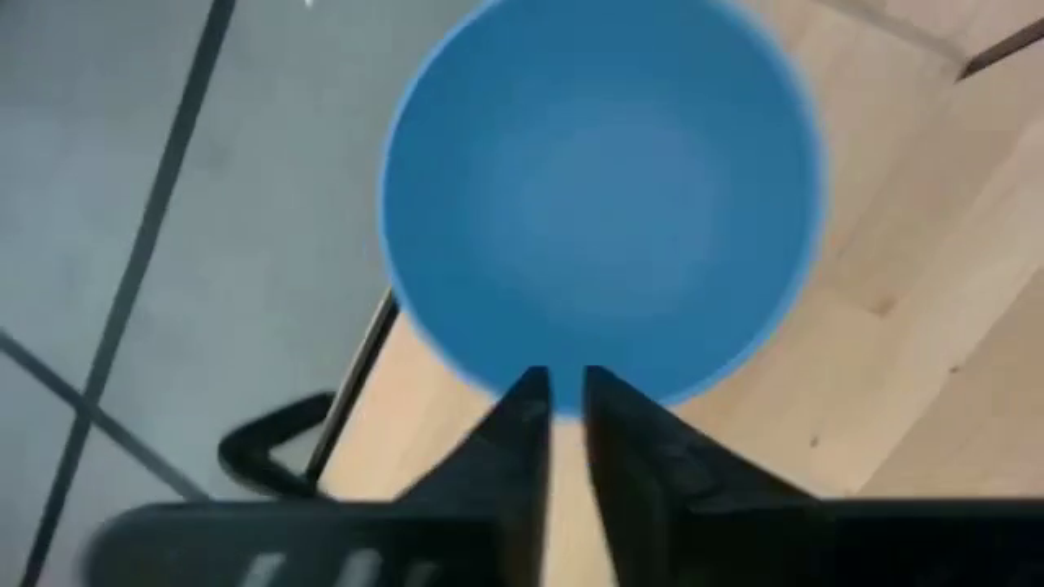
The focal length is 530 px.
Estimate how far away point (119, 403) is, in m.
1.638
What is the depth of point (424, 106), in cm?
20.7
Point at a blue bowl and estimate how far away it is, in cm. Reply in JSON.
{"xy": [602, 196], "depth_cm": 23.8}
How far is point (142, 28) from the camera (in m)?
1.440
